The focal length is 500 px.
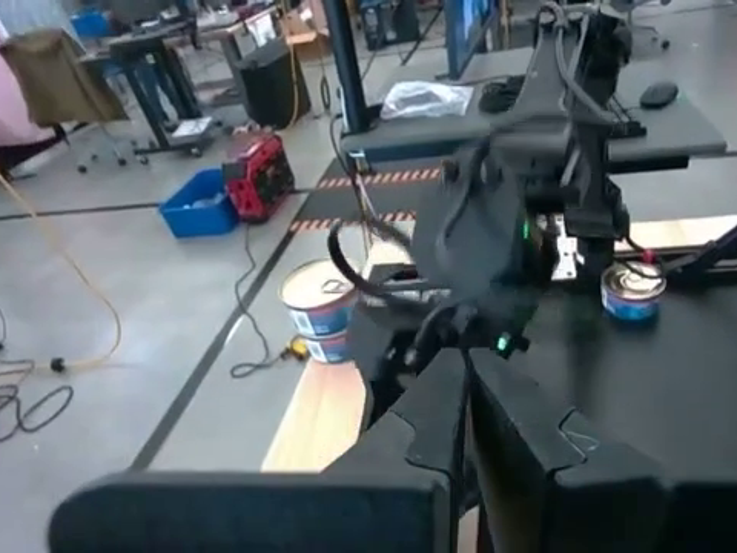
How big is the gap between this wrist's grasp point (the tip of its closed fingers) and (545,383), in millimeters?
574

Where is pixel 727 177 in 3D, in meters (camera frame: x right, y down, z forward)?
(1.908, -0.529, 2.449)

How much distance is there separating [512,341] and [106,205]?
417.7 cm

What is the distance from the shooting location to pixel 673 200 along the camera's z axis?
2.403 metres

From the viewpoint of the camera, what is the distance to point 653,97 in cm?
108.0

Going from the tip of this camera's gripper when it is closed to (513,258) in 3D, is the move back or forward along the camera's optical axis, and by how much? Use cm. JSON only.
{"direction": "forward", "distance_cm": 15.1}

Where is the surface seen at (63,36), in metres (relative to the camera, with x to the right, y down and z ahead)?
(-2.301, -1.829, 4.033)

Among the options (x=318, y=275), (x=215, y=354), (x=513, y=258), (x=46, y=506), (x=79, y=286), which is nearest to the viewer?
(x=513, y=258)

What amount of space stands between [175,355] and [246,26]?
330.1cm

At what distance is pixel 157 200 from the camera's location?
3759 millimetres

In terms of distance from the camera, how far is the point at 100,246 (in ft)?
11.097

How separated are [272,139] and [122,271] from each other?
1.188 m

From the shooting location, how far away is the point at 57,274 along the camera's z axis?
3219mm

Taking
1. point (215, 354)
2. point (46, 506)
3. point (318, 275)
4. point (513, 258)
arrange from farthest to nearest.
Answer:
point (215, 354) → point (46, 506) → point (318, 275) → point (513, 258)

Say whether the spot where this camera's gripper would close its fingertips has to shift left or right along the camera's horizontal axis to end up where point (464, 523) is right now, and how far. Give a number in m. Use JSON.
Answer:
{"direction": "right", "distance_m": 0.051}

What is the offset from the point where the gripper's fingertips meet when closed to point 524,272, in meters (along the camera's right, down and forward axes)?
(0.068, -0.022, 0.171)

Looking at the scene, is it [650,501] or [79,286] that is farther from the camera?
[79,286]

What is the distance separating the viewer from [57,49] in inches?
158.49

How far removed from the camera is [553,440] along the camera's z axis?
0.204 feet

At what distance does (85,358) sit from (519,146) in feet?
8.535

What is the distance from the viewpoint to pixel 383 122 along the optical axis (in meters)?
1.132

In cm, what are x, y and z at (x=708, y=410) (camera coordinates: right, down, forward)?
(39.7, 15.7, 53.7)

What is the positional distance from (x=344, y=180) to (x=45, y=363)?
191.8cm

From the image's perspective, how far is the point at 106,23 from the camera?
168.14 inches

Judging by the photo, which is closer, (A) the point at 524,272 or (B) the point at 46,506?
(A) the point at 524,272

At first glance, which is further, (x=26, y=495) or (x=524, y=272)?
(x=26, y=495)

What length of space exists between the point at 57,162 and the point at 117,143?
708mm
